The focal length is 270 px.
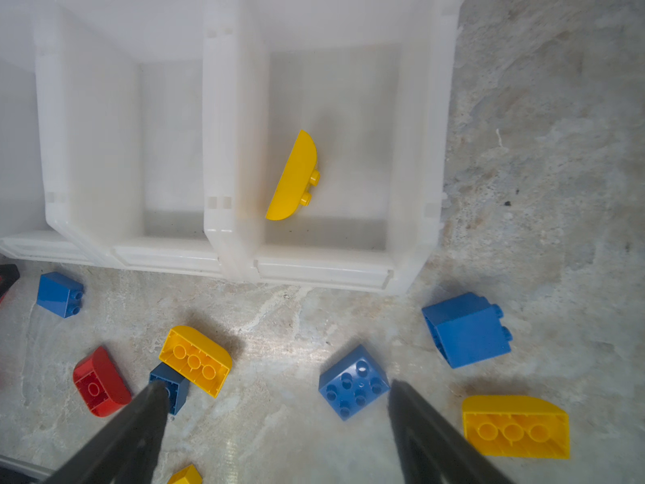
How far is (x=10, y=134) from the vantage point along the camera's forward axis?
21.1 centimetres

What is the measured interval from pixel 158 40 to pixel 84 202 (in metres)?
0.13

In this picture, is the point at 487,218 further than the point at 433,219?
Yes

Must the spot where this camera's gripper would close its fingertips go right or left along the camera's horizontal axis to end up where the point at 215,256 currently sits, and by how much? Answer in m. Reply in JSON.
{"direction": "left", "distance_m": 0.070}

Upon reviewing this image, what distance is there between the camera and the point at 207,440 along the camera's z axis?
26.2 cm

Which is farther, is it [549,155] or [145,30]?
[549,155]

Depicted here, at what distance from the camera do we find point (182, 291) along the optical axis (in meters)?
0.25

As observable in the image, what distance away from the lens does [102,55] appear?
0.599ft

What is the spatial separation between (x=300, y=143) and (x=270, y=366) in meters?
0.19

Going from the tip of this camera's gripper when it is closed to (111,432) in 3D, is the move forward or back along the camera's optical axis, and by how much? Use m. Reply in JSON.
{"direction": "back", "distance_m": 0.032}

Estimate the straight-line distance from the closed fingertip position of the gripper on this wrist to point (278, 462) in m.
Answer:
0.22

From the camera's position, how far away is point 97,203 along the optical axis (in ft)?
0.60

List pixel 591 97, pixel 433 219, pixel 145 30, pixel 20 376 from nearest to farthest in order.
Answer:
pixel 433 219 → pixel 145 30 → pixel 591 97 → pixel 20 376

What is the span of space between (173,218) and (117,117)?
3.43 inches

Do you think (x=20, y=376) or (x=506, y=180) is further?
(x=20, y=376)

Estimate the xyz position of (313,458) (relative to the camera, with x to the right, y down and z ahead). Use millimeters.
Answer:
(-10, 190, 256)

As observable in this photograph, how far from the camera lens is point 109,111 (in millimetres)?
190

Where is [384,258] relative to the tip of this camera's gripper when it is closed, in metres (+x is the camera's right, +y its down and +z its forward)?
(0.056, -0.040, 0.110)

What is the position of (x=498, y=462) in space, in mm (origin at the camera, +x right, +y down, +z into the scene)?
(141, 168, 245)

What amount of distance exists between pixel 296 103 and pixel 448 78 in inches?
4.59

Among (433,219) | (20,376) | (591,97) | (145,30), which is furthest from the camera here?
(20,376)

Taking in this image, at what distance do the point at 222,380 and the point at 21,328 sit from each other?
259 mm

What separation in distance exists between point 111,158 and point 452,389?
328mm

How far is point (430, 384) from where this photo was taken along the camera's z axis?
0.794ft

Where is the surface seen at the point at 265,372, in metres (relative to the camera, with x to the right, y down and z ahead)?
(-0.055, 0.114, 0.250)

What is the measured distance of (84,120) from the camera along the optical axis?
0.17 m

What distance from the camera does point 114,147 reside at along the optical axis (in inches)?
7.77
